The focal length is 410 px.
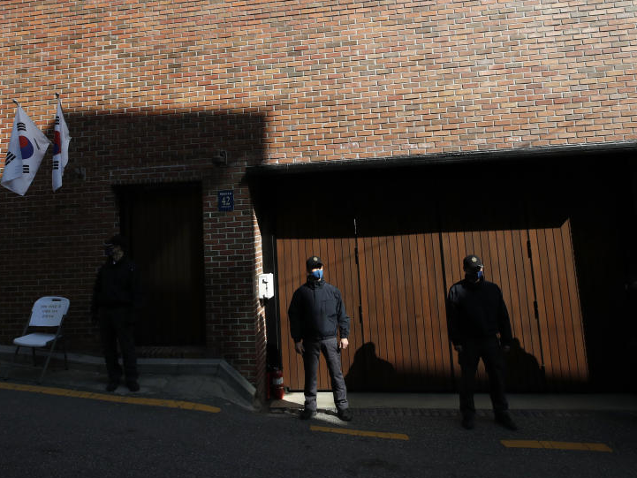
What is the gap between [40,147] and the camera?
5.30m

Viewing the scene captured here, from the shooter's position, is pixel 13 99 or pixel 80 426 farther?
pixel 13 99

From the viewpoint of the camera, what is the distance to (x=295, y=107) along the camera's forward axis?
5.61m

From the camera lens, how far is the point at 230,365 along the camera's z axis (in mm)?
5240

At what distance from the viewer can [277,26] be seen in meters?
5.78

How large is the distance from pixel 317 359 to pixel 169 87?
13.8ft

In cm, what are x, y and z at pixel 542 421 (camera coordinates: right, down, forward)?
(249, 203, 450)

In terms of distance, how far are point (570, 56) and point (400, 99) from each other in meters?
2.28

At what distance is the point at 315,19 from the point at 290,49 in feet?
1.82

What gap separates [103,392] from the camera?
463cm

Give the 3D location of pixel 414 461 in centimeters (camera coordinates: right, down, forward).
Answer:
(82, 191, 348)

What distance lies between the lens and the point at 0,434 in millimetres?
3446

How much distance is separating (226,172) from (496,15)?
4258 mm

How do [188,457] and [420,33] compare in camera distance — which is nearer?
[188,457]

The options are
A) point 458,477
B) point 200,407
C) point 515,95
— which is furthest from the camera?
point 515,95

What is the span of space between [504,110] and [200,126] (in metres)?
4.09

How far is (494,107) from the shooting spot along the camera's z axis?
5.43 m

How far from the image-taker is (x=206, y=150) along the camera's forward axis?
557 centimetres

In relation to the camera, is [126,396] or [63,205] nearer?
[126,396]

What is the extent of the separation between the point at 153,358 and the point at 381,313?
3089mm

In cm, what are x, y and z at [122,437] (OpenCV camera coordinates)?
(-171, 173, 354)

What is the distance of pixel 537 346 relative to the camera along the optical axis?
5461 millimetres

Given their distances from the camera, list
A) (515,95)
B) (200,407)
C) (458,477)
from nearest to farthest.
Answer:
(458,477) < (200,407) < (515,95)
